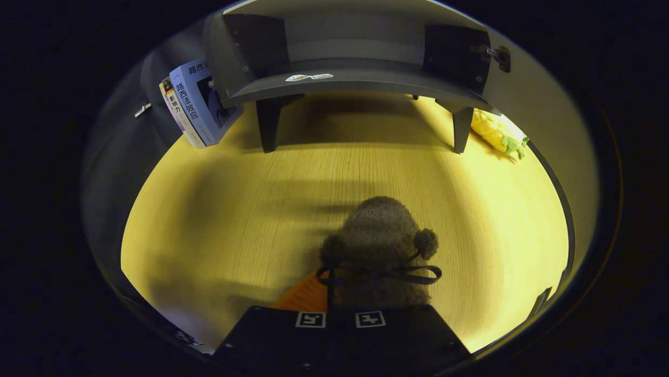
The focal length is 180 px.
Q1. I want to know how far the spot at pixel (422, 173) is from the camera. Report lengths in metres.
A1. 0.244 metres

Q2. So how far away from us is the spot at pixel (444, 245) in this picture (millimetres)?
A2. 175 millimetres

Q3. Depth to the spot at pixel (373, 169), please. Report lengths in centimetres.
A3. 25.0 centimetres

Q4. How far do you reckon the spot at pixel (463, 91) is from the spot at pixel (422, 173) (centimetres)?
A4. 16.2 centimetres

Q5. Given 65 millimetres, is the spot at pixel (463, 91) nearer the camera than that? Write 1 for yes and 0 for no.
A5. 0

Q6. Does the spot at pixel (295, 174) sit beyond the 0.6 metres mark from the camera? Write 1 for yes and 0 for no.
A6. 0

